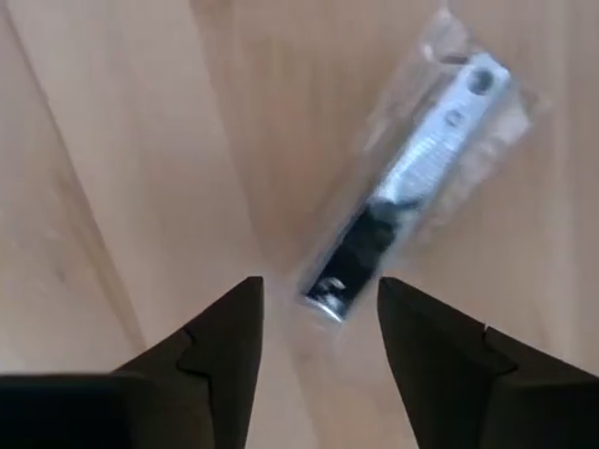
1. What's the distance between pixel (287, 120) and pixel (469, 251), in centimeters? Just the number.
7.1
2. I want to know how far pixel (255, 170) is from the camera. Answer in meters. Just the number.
0.120
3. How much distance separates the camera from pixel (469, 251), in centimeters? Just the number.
13.0
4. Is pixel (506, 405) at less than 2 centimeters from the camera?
no
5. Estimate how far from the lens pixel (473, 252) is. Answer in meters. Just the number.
0.131
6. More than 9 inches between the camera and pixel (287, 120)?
no
